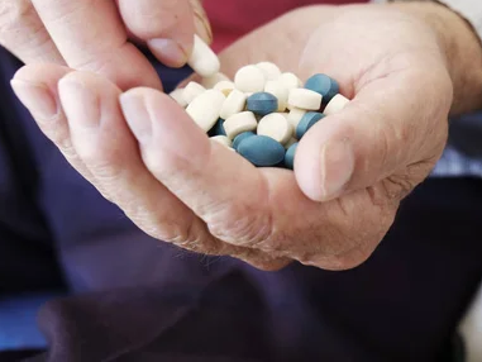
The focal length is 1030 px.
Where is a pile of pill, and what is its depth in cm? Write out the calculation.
Position in the image: (257, 106)
Edges: (173, 91), (342, 108)
Apparent span = √((342 - 173)² + (108 - 91)²) = 170 px
Physical span ≈ 6.2 cm
Distance from the camera = focal length × physical span / apparent span = 1030 × 6.2 / 170 = 37.6 cm
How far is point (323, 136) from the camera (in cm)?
30.8
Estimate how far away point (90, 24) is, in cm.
36.0
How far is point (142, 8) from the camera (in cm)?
35.6
